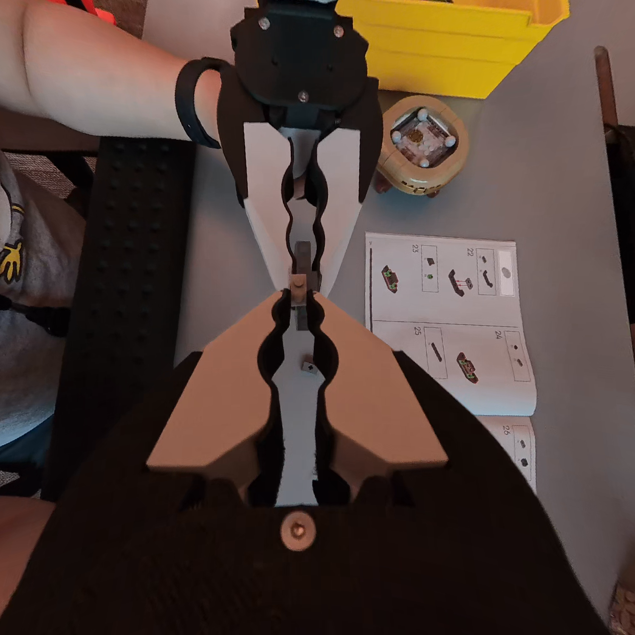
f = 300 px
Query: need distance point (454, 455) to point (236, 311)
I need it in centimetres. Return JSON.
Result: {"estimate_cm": 27.6}
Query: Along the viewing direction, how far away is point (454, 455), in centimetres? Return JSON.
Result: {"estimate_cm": 6.7}
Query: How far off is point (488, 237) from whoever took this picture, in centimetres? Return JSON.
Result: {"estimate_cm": 36.4}
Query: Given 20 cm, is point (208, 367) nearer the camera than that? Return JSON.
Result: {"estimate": true}
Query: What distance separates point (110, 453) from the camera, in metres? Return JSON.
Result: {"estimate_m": 0.064}
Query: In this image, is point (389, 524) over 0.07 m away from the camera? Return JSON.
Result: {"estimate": false}
